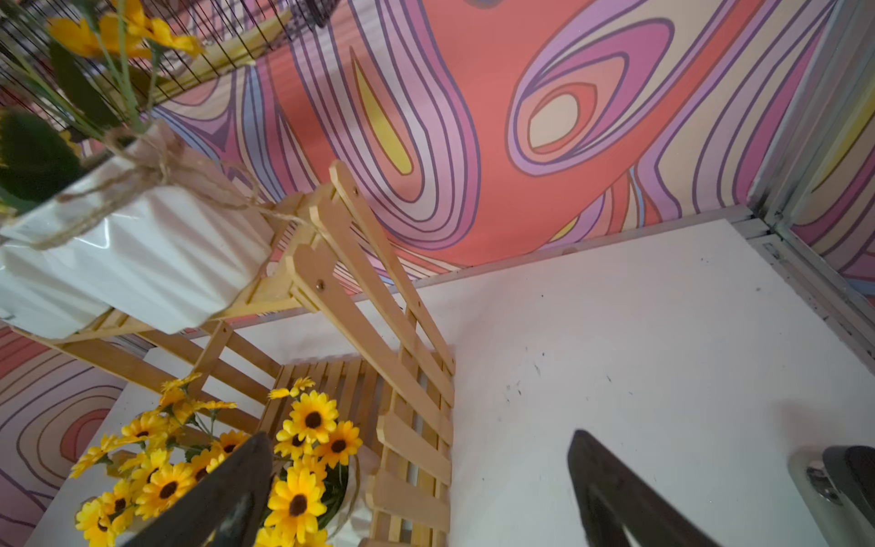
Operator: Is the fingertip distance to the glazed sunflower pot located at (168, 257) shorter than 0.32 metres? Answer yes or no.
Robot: yes
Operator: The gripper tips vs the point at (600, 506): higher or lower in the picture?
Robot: higher
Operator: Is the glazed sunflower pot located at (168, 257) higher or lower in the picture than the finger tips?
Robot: higher
